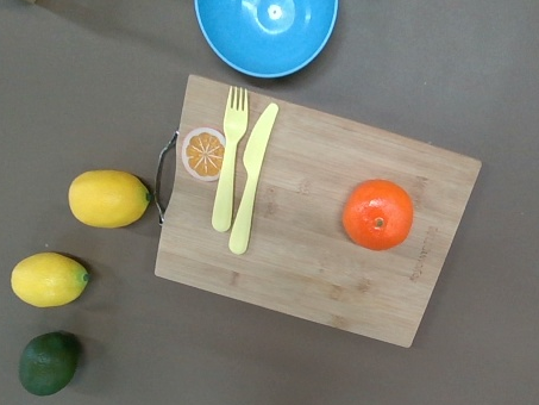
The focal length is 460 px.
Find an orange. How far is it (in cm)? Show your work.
Pixel: (377, 216)
Edges: (367, 246), (389, 181)
Span in pixels = √((389 − 367)² + (246 − 181)²) = 69 px
Actual span ≈ 7.1 cm
Distance = focal length × actual span / span in pixels = 460 × 7.1 / 69 = 47.3 cm
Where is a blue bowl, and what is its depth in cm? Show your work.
Pixel: (267, 27)
Edges: (201, 29), (332, 29)
Span in pixels = 332 − 201 = 131 px
Actual span ≈ 12.5 cm
Distance = focal length × actual span / span in pixels = 460 × 12.5 / 131 = 43.9 cm
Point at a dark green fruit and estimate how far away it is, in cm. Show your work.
Pixel: (49, 355)
Edges: (49, 332), (49, 394)
Span in pixels = 394 − 332 = 62 px
Actual span ≈ 7.7 cm
Distance = focal length × actual span / span in pixels = 460 × 7.7 / 62 = 57.1 cm
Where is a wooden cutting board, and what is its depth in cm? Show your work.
Pixel: (301, 269)
Edges: (175, 173), (445, 255)
Span in pixels = √((445 − 175)² + (255 − 173)²) = 282 px
Actual span ≈ 32.2 cm
Distance = focal length × actual span / span in pixels = 460 × 32.2 / 282 = 52.5 cm
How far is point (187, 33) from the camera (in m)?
0.483
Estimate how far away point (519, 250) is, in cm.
54.0
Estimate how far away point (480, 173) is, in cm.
51.5
